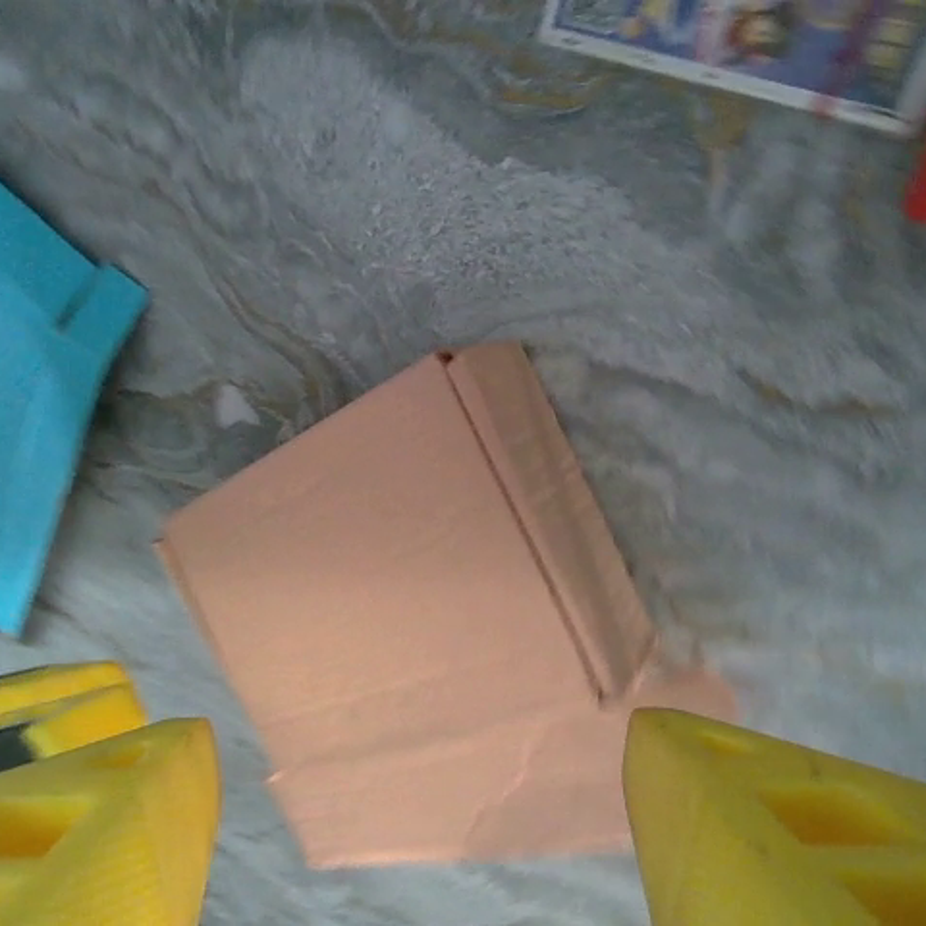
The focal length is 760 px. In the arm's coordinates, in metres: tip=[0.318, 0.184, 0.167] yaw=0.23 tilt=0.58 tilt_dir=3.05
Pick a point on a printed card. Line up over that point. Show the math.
Printed card: at (759, 47)
Spot straight below the gripper: (694, 464)
Error right in the picture ≈ 0.012 m
Error up in the picture ≈ 0.103 m
Picture right, in the arm's axes = (cos(yaw), sin(yaw)) = (cos(0.23), sin(0.23)) = (0.974, 0.228)
Picture up, in the arm's axes = (-sin(yaw), cos(yaw)) = (-0.228, 0.974)
Move = error right · picture right + error up · picture up = 0.012 · (0.974, 0.228) + 0.103 · (-0.228, 0.974) = (-0.012, 0.103) m
New position = tip + move = (0.318, 0.184) + (-0.012, 0.103) = (0.306, 0.287) m
Distance to move = √((-0.012)² + 0.103²) = 0.104 m
Lined up already (within 0.02 m)? 0.104 ≥ 0.02, so no
